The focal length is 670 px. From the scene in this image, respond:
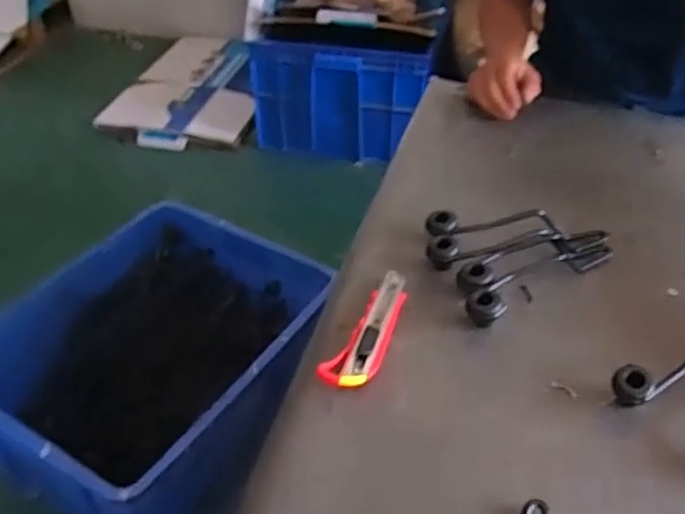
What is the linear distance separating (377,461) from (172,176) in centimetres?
181.4

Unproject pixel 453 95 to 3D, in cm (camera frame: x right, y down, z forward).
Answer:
(16.4, -23.9, 99.1)

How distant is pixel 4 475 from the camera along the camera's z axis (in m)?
1.28

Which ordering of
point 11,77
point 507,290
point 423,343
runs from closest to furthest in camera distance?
point 423,343
point 507,290
point 11,77

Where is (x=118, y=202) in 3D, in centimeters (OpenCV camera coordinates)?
(-70.5, -17.3, 215.3)

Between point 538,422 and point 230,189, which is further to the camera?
point 230,189

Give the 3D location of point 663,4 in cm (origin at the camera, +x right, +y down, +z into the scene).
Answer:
(45.4, -35.7, 93.3)

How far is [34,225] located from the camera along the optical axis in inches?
81.91

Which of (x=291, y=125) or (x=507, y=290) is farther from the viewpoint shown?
(x=291, y=125)

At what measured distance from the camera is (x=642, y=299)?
675 mm

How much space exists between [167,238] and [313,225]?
0.70 meters

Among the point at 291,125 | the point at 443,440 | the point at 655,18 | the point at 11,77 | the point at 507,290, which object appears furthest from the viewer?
the point at 11,77

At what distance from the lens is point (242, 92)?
2.43 meters

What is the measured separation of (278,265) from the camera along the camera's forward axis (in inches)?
56.89

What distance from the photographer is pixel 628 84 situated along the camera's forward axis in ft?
3.51

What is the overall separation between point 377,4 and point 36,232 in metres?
1.25

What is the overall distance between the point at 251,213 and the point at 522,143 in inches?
54.43

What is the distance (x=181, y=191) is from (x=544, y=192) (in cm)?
157.3

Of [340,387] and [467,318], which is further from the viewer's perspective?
[467,318]

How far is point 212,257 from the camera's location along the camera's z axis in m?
1.58

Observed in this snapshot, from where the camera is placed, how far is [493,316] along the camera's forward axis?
622 mm

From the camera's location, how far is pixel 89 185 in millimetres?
2169

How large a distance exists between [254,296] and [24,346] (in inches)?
17.31
